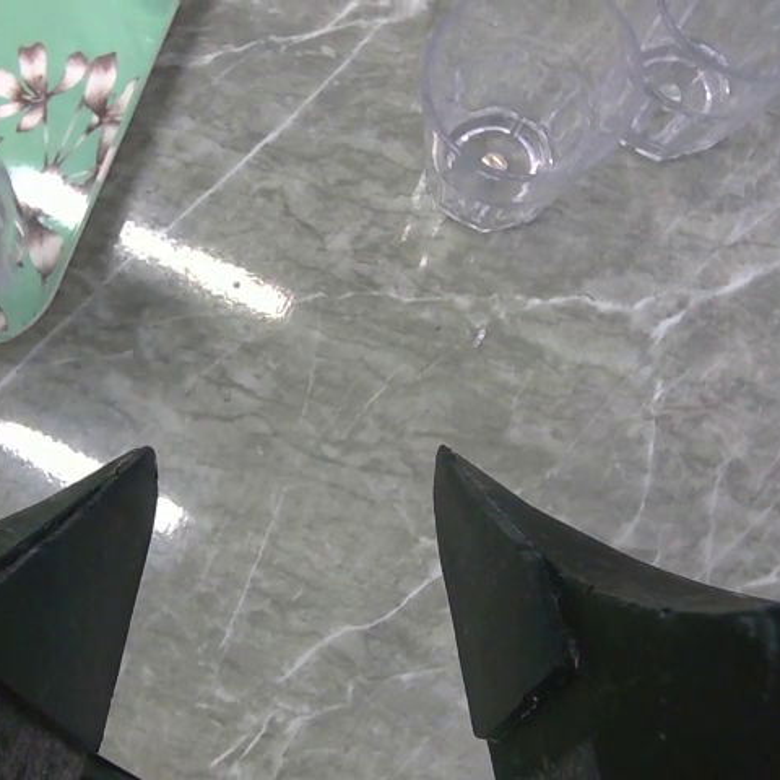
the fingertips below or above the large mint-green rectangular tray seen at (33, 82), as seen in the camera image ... below
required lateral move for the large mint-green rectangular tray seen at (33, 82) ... left
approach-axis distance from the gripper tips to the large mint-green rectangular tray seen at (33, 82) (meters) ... 0.276
